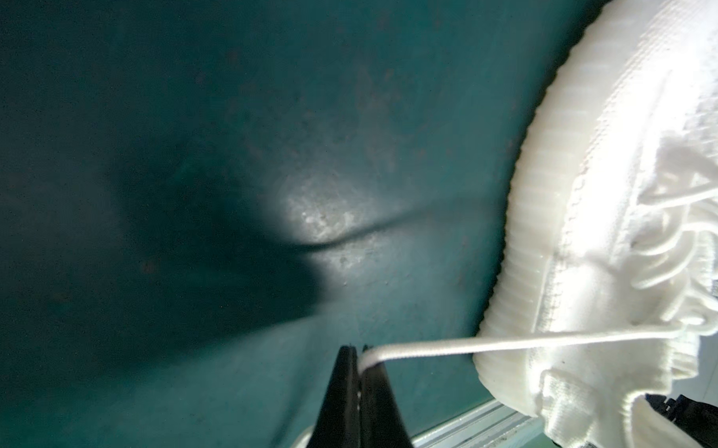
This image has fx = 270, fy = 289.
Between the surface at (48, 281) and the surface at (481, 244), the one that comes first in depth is the surface at (48, 281).
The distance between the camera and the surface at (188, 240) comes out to 0.077 m.
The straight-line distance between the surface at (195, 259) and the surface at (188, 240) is 0.006 m.
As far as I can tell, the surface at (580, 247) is 0.124 m from the camera.
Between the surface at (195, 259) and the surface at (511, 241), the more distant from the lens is the surface at (511, 241).
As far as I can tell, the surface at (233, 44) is 0.063 m from the camera.
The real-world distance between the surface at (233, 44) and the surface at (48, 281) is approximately 0.072 m.
